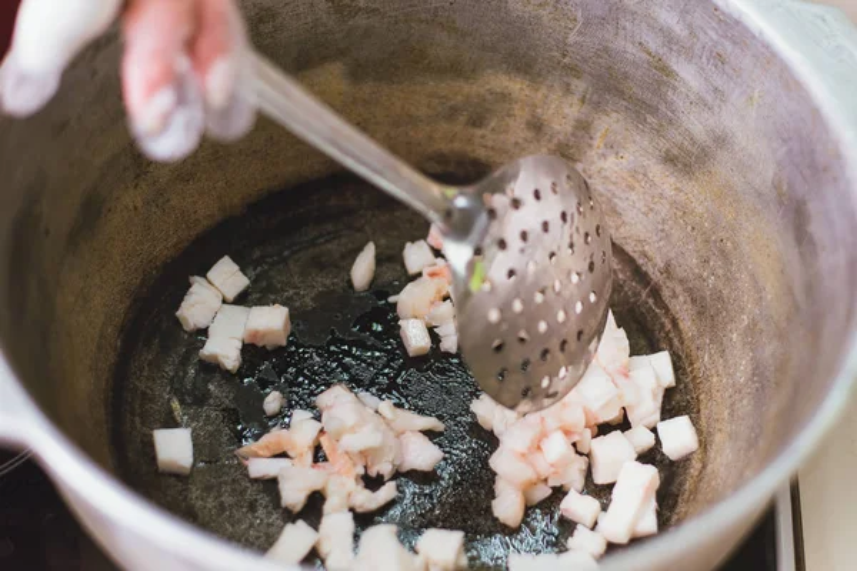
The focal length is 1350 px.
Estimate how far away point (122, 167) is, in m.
0.591
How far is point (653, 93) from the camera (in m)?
0.605
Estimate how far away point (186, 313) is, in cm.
62.1
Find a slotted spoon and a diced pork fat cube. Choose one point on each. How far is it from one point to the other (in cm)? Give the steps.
Slotted spoon: pixel (490, 249), depth ≈ 53.4 cm
Diced pork fat cube: pixel (629, 501), depth ≈ 55.5 cm
Gap across the image ≈ 11.8 cm
Depth gap = 55.5 - 53.4 = 2.1 cm
Total distance = sqrt(gap across the image^2 + depth gap^2) = sqrt(11.8^2 + 2.1^2) = 12.0 cm
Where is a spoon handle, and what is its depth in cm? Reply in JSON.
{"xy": [343, 140], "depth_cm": 48.3}
